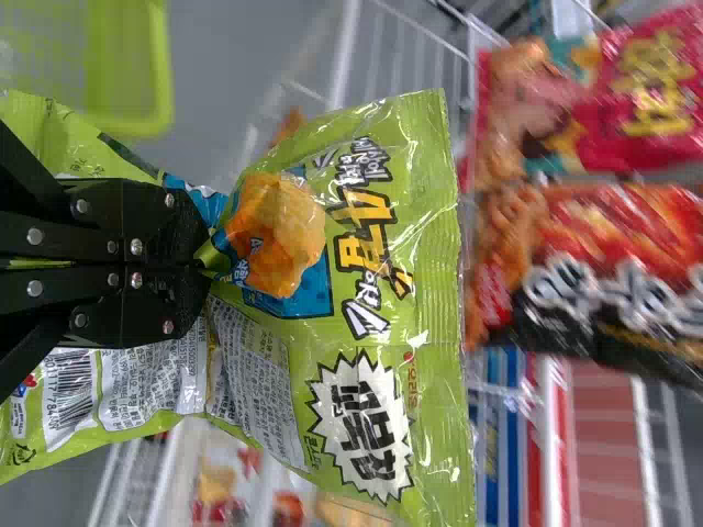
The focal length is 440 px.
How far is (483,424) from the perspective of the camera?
1.253ft

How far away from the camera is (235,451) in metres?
0.397

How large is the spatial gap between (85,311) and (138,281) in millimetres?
17

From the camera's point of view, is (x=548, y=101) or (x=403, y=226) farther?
(x=548, y=101)

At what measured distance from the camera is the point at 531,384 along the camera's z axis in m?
0.389

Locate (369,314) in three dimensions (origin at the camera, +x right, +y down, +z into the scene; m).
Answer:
(0.004, 0.016, 0.132)

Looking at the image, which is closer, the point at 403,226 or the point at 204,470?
the point at 403,226

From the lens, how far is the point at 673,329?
0.270 m

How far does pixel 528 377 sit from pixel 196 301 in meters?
0.332

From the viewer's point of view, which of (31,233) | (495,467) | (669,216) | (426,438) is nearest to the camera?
(31,233)

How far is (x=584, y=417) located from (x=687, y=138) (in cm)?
23.0

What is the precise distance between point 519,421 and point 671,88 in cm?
29.3

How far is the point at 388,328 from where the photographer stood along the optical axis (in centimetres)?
13.4

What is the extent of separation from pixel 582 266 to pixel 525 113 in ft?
0.495

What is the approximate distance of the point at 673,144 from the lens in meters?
0.314

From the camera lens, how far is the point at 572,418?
36.5 cm

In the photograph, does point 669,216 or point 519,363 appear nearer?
point 669,216

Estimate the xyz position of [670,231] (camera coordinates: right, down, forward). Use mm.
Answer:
(211, -20, 289)

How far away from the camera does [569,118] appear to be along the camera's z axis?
0.350 meters

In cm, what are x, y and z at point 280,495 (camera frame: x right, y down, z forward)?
(-6.8, 21.1, 38.5)

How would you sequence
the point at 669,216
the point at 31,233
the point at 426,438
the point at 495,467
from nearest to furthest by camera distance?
the point at 31,233
the point at 426,438
the point at 669,216
the point at 495,467

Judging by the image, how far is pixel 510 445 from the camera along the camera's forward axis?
375 mm

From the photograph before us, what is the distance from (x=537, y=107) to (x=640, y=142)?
85 millimetres
